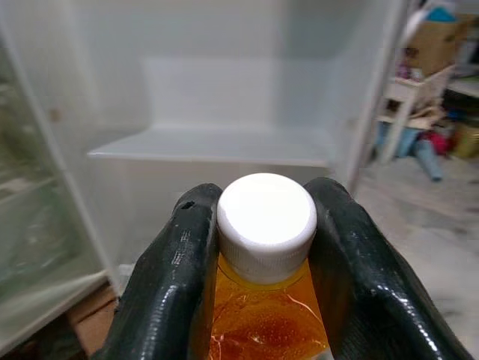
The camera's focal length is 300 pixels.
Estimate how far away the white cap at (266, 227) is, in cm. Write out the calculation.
Real size: about 3.0 cm
Endpoints: (266, 173), (266, 283)
Apparent size = 283 - 173 = 110 px
Distance from the camera = focal length * real size / apparent size = 300 * 3.0 / 110 = 8.2 cm
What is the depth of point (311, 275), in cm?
8.4
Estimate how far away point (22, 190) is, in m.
0.55
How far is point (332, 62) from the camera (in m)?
0.34
